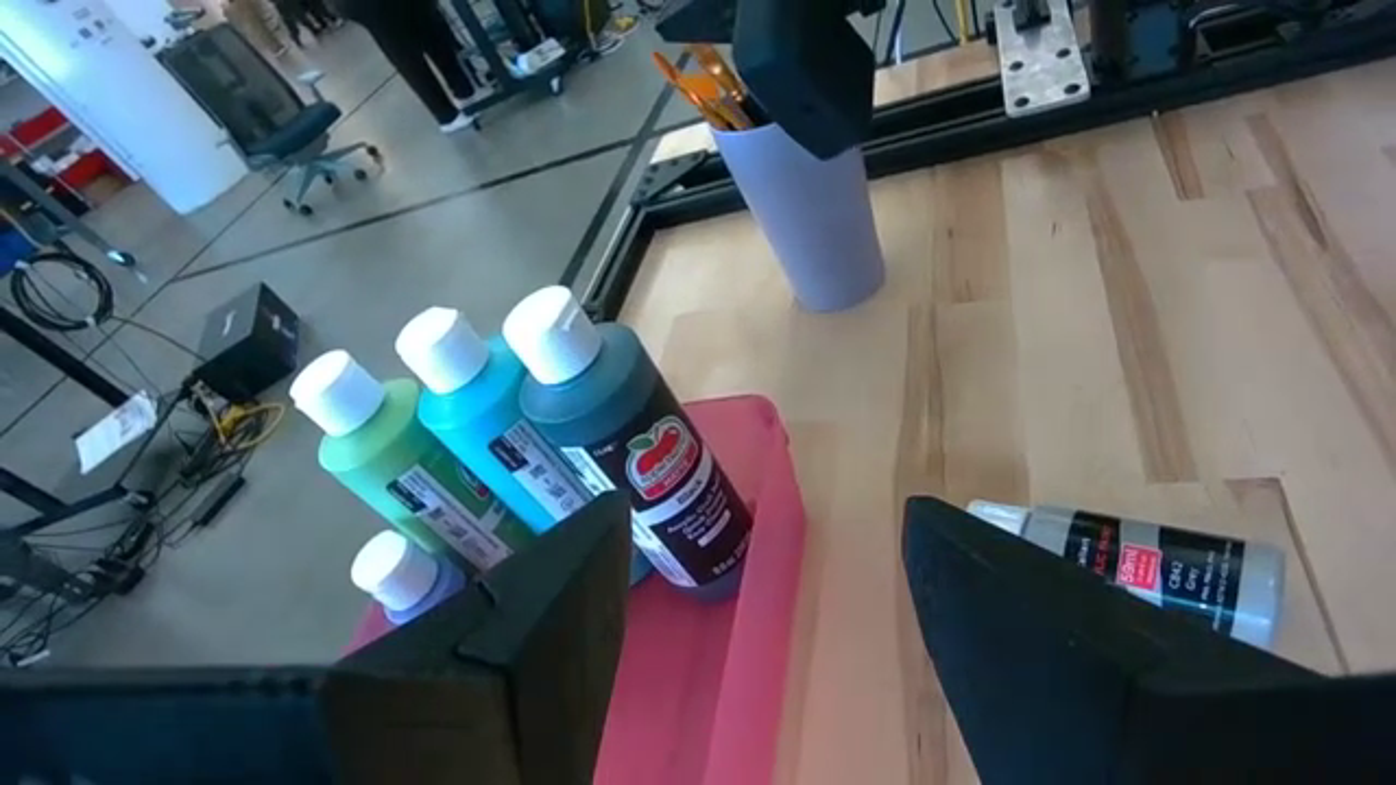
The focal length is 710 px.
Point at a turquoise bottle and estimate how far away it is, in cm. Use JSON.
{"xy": [467, 369], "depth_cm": 26.6}
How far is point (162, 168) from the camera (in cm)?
506.4
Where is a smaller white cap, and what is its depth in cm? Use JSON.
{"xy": [550, 330], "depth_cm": 23.2}
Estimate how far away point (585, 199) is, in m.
2.806
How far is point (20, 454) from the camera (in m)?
3.103
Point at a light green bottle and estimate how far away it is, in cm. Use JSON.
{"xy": [384, 456], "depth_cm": 27.9}
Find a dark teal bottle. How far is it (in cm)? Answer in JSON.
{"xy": [598, 402], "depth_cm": 24.3}
